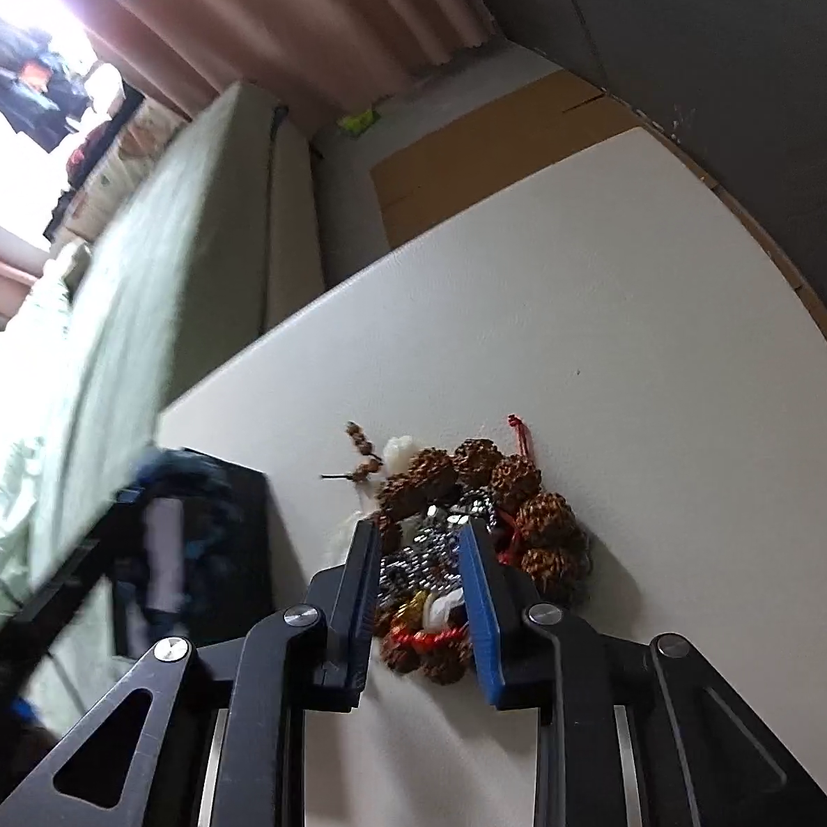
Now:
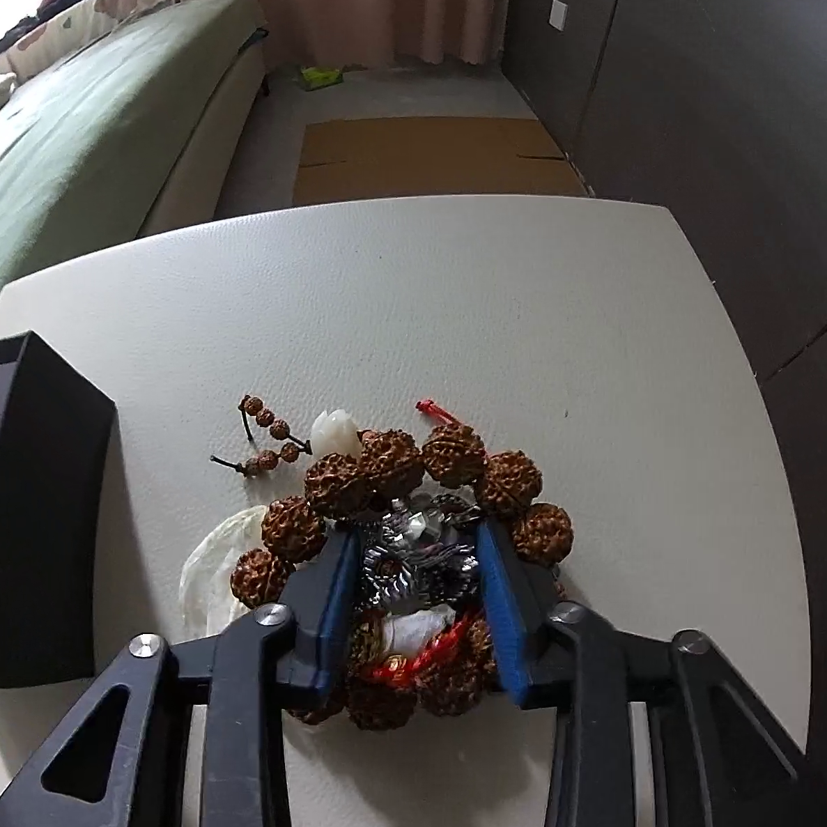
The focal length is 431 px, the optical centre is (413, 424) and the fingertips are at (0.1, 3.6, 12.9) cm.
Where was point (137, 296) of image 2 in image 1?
[256, 390]
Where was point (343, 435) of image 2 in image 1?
[403, 456]
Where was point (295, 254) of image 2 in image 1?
[356, 322]
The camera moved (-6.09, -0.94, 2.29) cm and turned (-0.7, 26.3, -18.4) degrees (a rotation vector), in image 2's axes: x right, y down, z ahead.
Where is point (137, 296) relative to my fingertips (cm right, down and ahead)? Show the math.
In image 1: (256, 390)
Lens distortion: too large to triangulate
Estimated depth ≈ 18.2 cm
Right of the camera ≈ -14.3 cm
Down from the camera ≈ -6.6 cm
From the fingertips = (right, down, depth) − fingertips = (-14.3, -6.6, 18.2) − (0.1, 3.6, 12.9) = (-14.4, -10.2, 5.3) cm
Between the fingers? no
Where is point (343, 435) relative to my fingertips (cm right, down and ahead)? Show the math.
In image 1: (403, 456)
Lens distortion: small
Corrected for the turn = (403, 456) rotated by (0.7, -26.3, 18.4) degrees = (181, 414)
Parallax in x = 181 − 343 = -162 px
Pixels from centre = 181 − 413 = -232 px
Depth = (focal length × move right − pixels from centre × move ahead) ÷ parallax = (431 × (-6.09) − (-232) × 2.29) ÷ (-162) = (-2624.79 − (-531.28)) ÷ (-162) = -2093.51 ÷ (-162) = 12.9 cm
Right of the camera = (x − centre x) × depth ÷ focal length = (343 − 413) × 12.9 ÷ 431 = -2.1 cm
Down from the camera = (y − centre y) × depth ÷ focal length = (435 − 424) × 12.9 ÷ 431 = 0.3 cm
From the fingertips = (right, down, depth) − fingertips = (-2.1, 0.3, 12.9) − (0.1, 3.6, 12.9) = (-2.2, -3.3, 0.0) cm
Between the fingers? no
